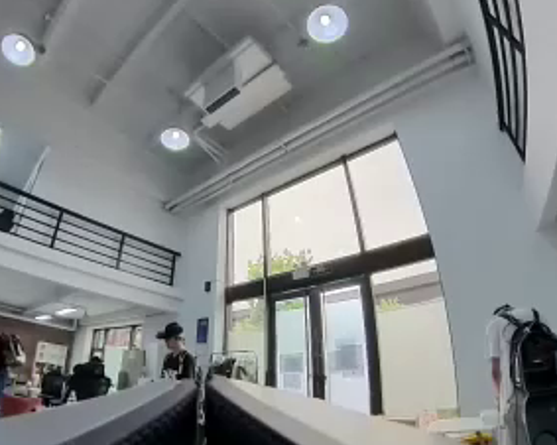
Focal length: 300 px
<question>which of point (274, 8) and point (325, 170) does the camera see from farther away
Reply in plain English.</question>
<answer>Point (325, 170) is more distant.</answer>
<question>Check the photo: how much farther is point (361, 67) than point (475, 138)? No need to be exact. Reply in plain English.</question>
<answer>My estimate is 4 feet.</answer>
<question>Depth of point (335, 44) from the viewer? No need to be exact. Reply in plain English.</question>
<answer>Roughly 15 feet.</answer>
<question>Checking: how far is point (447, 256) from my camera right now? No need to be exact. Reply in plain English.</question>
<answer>Maybe 11 feet.</answer>
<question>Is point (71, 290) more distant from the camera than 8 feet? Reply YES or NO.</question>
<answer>YES</answer>
